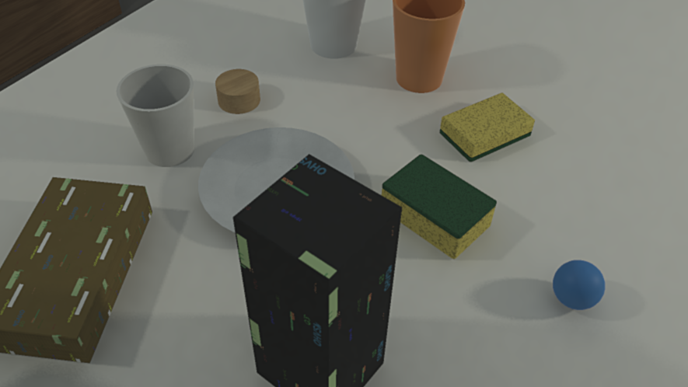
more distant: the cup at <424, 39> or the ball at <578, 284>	the cup
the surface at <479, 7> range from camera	36.4 inches
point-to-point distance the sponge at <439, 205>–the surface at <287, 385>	8.5 inches
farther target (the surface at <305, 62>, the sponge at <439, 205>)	the surface at <305, 62>
